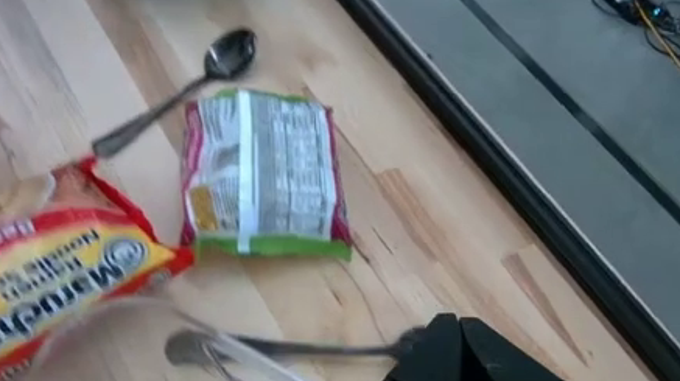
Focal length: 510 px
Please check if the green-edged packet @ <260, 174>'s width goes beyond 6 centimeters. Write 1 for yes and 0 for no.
1
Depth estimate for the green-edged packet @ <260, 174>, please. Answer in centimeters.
33.4 centimeters
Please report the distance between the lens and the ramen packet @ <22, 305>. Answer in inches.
10.1 inches
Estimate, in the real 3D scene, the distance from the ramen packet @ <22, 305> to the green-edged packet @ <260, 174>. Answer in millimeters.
148 millimeters
